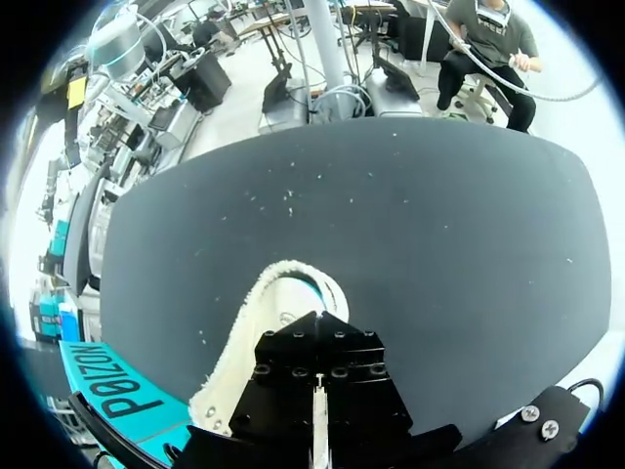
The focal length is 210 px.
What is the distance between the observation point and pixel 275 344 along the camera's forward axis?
77 millimetres

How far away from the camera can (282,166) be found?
0.738 ft

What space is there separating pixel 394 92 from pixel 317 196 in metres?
0.922

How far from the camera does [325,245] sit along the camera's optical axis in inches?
7.46

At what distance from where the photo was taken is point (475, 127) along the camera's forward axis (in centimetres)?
18.7

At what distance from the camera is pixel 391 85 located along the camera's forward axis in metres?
0.713

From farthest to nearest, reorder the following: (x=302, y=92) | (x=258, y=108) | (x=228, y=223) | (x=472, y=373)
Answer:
(x=258, y=108), (x=302, y=92), (x=228, y=223), (x=472, y=373)

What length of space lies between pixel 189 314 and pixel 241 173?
18.7cm

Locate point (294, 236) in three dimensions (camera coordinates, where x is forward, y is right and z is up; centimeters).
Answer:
(19.9, -2.3, 0.3)

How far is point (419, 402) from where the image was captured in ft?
0.430

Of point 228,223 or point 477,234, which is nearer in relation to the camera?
point 477,234

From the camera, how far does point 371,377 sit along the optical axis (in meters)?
0.062

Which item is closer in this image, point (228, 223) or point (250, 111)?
point (228, 223)

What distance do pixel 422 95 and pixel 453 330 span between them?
1622mm

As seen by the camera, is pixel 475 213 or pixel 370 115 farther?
pixel 370 115

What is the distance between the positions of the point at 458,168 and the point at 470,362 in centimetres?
20.2

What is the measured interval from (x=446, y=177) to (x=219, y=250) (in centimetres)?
26.2

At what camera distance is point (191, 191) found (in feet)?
0.834

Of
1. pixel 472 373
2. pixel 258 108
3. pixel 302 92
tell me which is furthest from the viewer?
pixel 258 108

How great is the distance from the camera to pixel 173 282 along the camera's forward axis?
0.727ft

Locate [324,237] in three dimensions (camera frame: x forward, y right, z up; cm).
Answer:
(19.2, 0.6, 0.2)

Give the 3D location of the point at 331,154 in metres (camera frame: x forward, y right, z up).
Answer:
(0.215, 0.015, 0.094)

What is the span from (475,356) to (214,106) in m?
2.299
